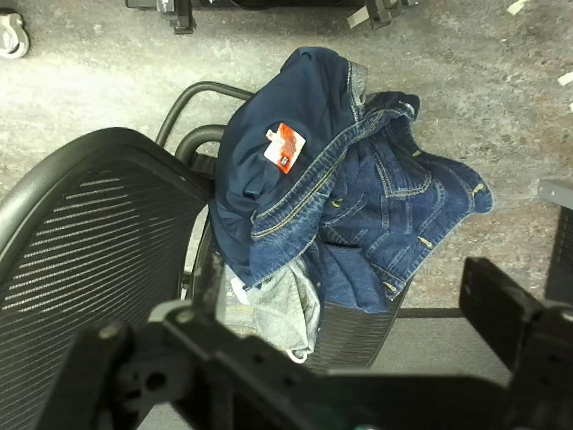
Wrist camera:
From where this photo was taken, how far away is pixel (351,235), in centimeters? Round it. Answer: 81cm.
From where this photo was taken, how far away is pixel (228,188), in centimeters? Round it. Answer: 53cm.
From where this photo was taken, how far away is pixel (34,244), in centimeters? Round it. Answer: 33cm.
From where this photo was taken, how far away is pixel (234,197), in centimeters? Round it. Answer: 54cm.
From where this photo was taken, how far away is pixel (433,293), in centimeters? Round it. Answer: 137cm.
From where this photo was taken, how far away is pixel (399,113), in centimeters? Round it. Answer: 61cm.
